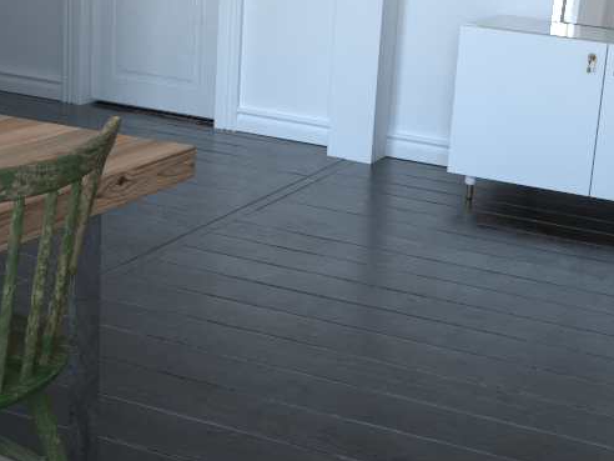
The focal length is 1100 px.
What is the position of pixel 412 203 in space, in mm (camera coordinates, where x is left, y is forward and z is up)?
(-432, 4486, 112)

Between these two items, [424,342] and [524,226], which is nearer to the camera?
[424,342]

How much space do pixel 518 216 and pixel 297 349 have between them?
1.63 m

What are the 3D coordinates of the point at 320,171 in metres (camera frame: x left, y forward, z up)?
(-0.06, 4.87, 0.26)

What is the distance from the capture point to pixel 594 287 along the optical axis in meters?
3.62

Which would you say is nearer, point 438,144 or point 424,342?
point 424,342

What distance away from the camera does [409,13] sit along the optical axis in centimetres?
500

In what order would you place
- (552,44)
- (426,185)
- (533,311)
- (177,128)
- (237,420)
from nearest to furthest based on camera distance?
1. (237,420)
2. (533,311)
3. (552,44)
4. (426,185)
5. (177,128)

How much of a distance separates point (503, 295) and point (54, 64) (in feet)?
10.9

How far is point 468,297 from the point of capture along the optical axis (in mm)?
3479

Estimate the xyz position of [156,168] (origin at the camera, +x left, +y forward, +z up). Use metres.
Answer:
(0.28, 2.08, 0.12)

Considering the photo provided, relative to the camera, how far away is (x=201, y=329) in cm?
316

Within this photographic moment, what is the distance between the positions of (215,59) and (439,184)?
4.80 feet

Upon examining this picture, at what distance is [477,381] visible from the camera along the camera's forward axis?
2895mm

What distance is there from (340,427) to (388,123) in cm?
274

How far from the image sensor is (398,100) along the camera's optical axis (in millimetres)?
5137

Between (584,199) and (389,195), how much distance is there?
87 cm

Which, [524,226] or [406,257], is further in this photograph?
[524,226]

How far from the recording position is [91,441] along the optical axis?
234 cm

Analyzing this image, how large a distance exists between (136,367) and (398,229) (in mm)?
1495

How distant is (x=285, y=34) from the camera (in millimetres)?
5310

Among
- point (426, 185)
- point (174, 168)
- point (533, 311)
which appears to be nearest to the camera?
point (174, 168)

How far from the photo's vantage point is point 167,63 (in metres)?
5.70
